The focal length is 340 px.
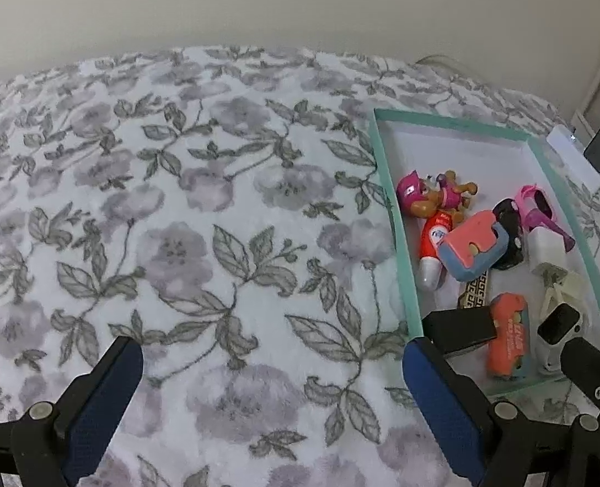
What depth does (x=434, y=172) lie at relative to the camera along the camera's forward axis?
33.9 centimetres

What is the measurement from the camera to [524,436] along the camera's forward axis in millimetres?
59

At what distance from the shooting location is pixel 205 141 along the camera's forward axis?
347mm

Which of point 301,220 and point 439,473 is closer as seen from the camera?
point 439,473

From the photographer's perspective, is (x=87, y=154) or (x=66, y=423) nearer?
(x=66, y=423)

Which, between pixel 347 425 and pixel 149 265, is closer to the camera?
pixel 347 425

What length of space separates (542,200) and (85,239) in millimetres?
485

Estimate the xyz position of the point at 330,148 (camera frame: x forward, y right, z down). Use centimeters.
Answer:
(34.9, 3.3, -10.1)

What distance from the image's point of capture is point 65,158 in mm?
331

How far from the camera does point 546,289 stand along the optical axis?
267mm

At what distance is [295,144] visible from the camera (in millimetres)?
351

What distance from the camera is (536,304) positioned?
0.856 ft

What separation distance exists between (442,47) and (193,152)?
455 millimetres

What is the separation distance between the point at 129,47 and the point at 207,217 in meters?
0.445

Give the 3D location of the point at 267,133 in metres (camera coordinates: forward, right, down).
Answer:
(0.358, -0.035, -0.122)

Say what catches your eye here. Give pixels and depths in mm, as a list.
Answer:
- tray [405, 265]: 254 mm
- floral bedspread [162, 227]: 286 mm

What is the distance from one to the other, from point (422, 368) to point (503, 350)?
0.545ft

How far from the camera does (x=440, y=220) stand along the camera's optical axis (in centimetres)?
27.7
